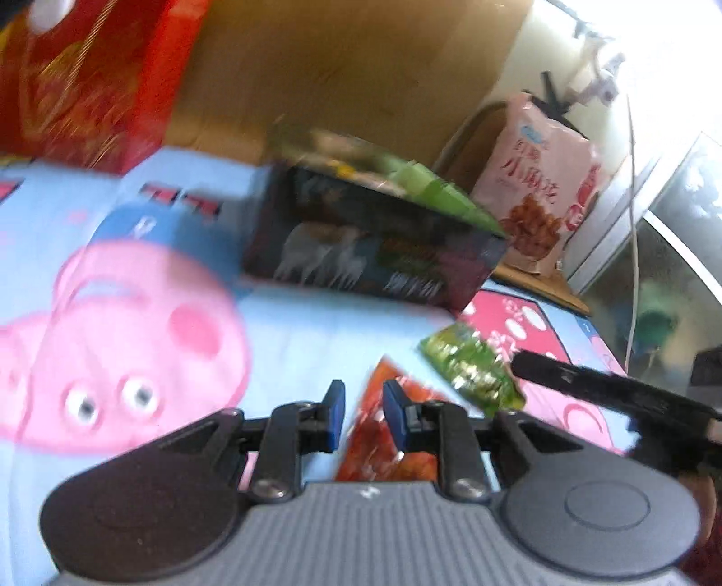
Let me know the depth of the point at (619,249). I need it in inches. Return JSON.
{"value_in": 23.4}
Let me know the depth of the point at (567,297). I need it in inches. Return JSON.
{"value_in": 20.2}
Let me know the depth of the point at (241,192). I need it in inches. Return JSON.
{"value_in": 11.8}
